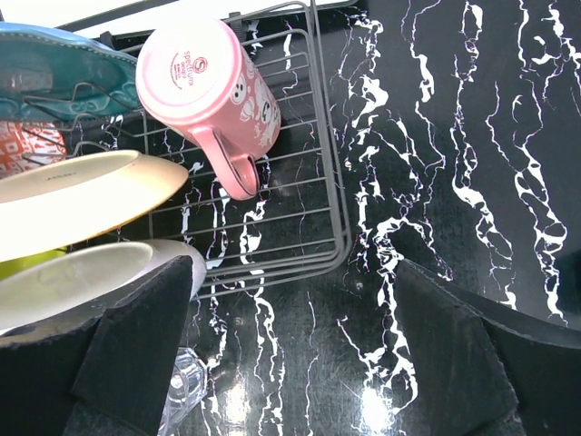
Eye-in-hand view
(1) How long is the pink mug physically? Measure in millimetres. Digits only.
Solution: 134
(2) Set the gripper width for the pink mug: how wide is it? Measure in millimetres. Digits only.
Solution: 77
(3) The pink mug seen at (198, 82) to the white plate seen at (64, 203), how far? Measure in millimetres. Digits only.
Solution: 124
(4) Depth estimate for the white plate seen at (64, 203), please. Measure in millimetres. Digits only.
Solution: 236
